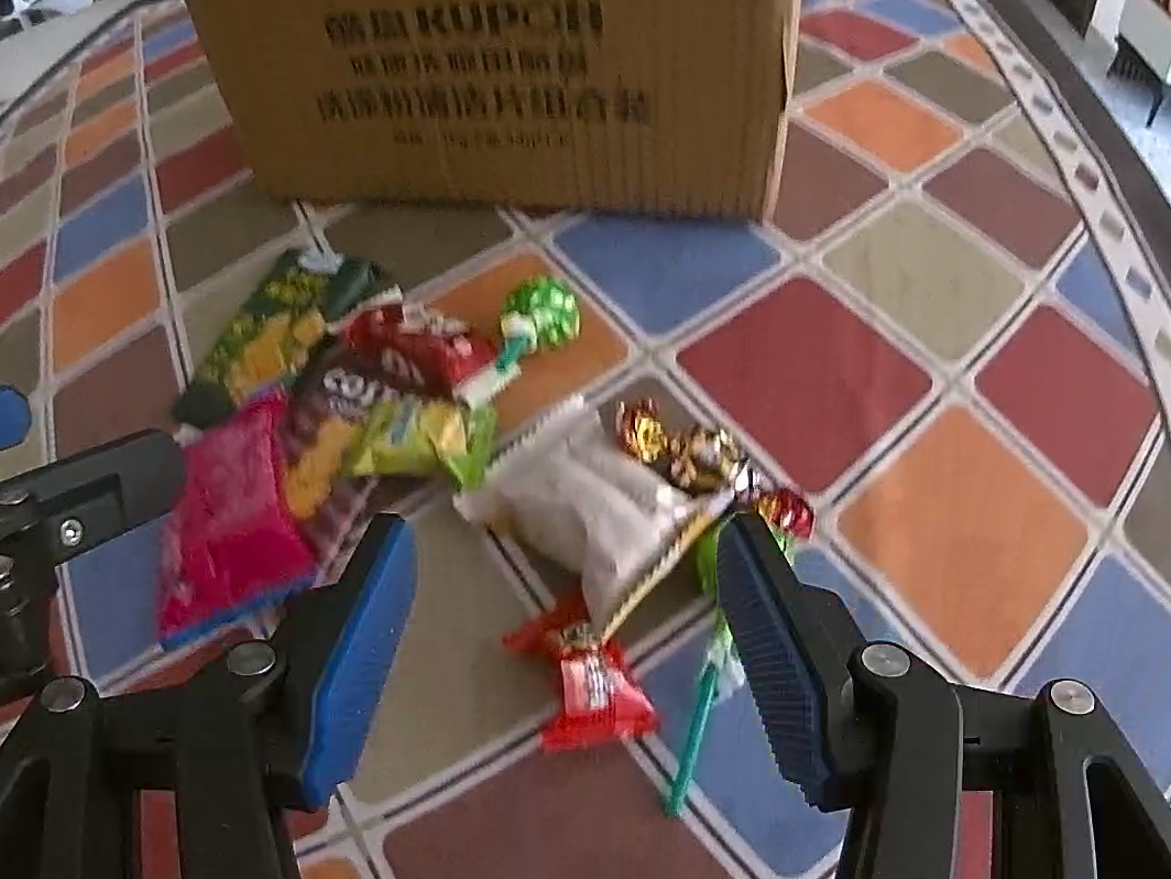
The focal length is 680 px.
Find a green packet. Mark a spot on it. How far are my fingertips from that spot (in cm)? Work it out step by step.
Where the fingertips would meet: pixel (571, 531), depth ≈ 12.9 cm
Green packet: pixel (406, 433), depth ≈ 18.7 cm
Ahead = object depth − fingertip depth = 18.7 − 12.9 = 5.8 cm
Right of the fingertips ≈ -4.6 cm
Down from the fingertips ≈ -1.1 cm
Distance = √(ahead² + right² + down²) = √(5.8² + (-4.6)² + (-1.1)²) = 7.5 cm
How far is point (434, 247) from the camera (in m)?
0.271
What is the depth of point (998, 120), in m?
0.302
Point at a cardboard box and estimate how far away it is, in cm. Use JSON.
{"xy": [535, 6], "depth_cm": 19.8}
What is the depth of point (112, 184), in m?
0.350
